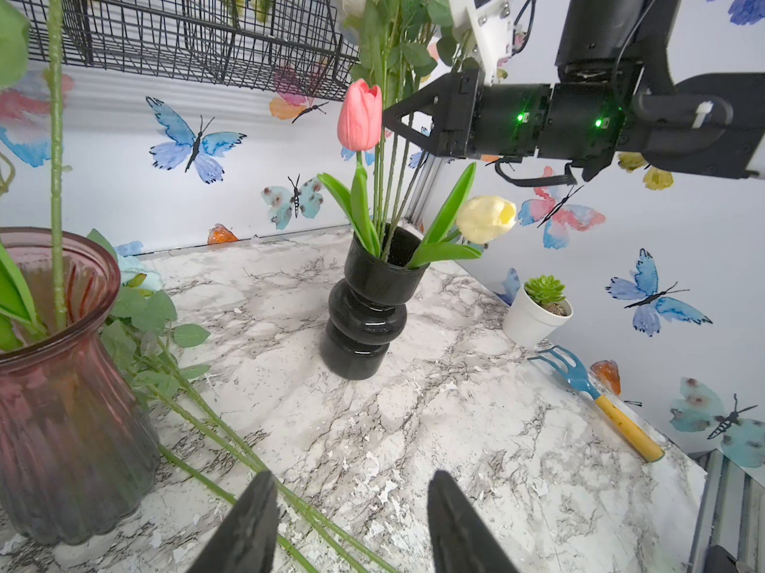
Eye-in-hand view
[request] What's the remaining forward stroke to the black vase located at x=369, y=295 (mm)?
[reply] approximately 269 millimetres
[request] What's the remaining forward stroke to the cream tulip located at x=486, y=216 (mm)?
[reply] approximately 175 millimetres
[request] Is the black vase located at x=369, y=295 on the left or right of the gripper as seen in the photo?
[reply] right
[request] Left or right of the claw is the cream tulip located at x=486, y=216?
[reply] right
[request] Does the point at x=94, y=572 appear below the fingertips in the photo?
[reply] yes
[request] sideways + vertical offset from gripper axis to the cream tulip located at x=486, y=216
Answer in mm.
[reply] right 102 millimetres and up 30 millimetres
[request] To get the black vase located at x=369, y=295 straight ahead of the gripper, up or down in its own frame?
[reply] down
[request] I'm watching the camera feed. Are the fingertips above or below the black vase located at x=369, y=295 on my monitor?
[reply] below
